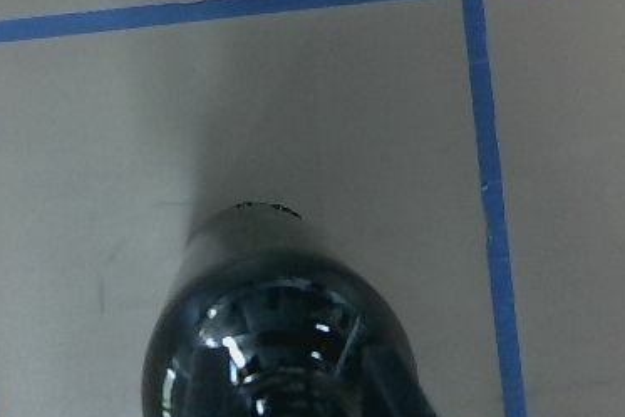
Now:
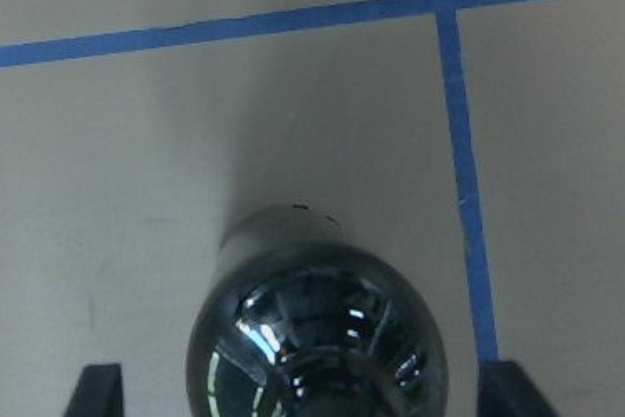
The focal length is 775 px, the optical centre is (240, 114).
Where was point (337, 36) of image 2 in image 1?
[359, 14]
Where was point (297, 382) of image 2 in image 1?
moved
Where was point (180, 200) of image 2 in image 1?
[194, 182]
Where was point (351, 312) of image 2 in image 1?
moved
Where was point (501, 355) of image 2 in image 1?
[521, 345]
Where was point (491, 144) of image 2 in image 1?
[516, 129]
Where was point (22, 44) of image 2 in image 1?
[30, 18]
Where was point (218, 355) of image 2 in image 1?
moved
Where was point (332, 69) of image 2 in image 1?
[353, 49]
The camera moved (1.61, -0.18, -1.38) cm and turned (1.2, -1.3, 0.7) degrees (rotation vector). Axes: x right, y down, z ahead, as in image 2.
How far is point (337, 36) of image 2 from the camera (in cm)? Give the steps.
In image 1: (359, 14)
Lens distortion: small
Without the rotation = (359, 14) rotated by (-1.2, 1.3, -0.7) degrees = (376, 29)
Parallax in x = 376 - 337 = 39 px
Pixels from centre = 376 - 240 = 136 px
Depth = (focal length * move right - pixels from centre * move ahead) / parallax = (775 * 1.61 - 136 * (-1.38)) / 39 = (1247.75 - (-187.68)) / 39 = 1435.43 / 39 = 36.8 cm
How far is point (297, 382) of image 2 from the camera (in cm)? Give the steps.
In image 1: it moved, so can't triangulate
Depth ≈ 18.3 cm
